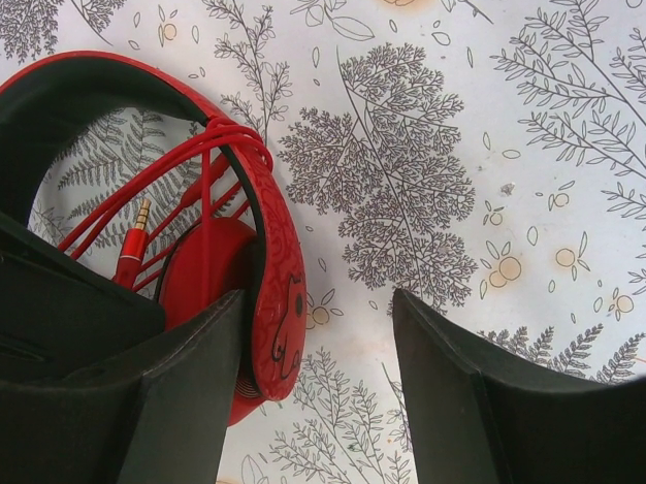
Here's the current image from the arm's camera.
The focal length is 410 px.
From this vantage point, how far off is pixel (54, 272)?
It's roughly 10.0 cm from the lens.
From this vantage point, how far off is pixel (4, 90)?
It's roughly 18.1 cm from the lens.
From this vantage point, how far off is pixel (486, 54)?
It's roughly 17.6 cm from the lens.
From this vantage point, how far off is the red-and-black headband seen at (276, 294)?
It's roughly 15.4 cm from the lens.
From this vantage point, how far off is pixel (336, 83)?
It's roughly 19.1 cm from the lens.
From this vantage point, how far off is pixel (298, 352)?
It's roughly 18.3 cm from the lens.
